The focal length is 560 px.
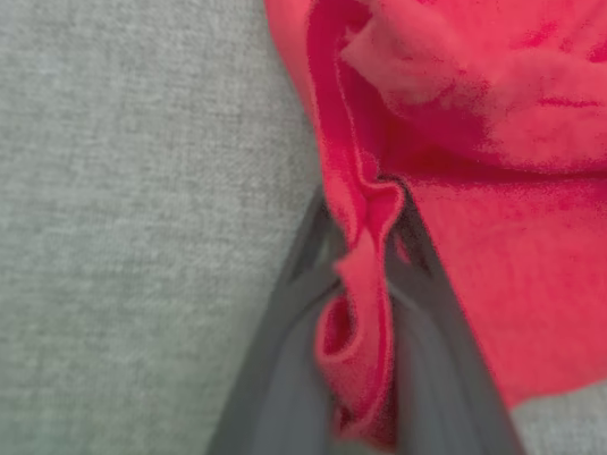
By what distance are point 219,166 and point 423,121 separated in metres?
0.04

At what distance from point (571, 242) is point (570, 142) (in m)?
0.02

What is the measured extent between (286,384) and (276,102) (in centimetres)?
5.7

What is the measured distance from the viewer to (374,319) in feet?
0.25

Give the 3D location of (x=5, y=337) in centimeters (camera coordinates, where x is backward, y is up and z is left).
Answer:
(-9.2, -1.6, 4.5)

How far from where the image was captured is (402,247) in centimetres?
8.6

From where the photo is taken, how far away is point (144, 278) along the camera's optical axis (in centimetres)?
9.6

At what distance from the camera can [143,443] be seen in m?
0.09

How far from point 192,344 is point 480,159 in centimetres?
5.7

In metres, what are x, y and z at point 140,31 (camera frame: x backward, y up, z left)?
(-0.110, 0.039, 0.032)

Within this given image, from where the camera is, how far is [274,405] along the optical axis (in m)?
0.07

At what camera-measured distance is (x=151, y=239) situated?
0.320 ft

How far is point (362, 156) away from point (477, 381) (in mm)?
43

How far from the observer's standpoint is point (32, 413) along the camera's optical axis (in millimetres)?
90

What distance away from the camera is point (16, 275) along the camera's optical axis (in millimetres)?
95

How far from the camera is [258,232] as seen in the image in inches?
3.90

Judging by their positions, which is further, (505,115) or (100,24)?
(100,24)

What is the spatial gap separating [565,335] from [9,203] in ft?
0.32

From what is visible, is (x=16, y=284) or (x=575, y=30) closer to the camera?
(x=16, y=284)

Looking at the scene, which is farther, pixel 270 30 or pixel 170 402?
pixel 270 30

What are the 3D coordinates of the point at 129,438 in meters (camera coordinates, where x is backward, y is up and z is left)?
(-0.089, -0.031, 0.025)
